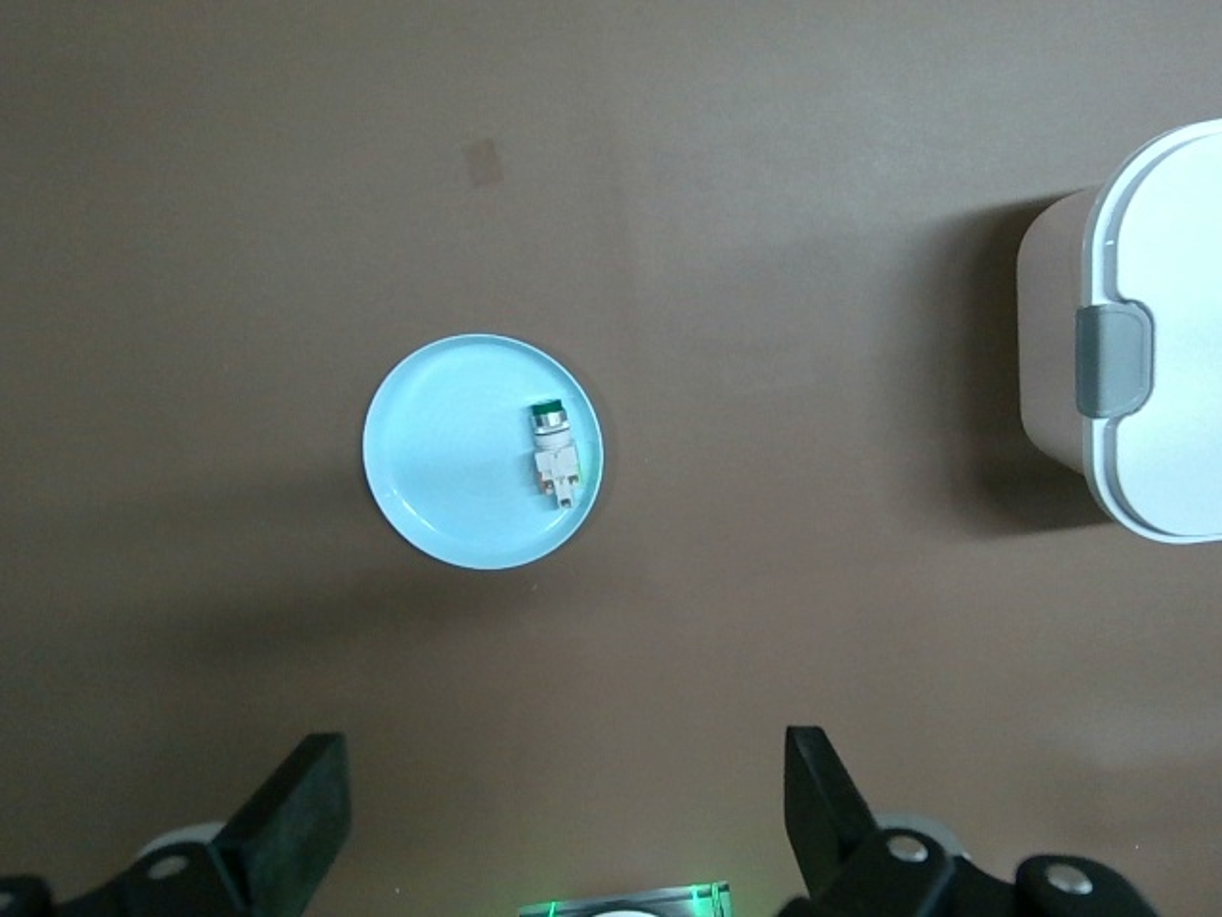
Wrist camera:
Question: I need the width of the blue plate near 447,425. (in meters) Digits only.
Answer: 0.185

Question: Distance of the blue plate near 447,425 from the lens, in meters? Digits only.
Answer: 0.576

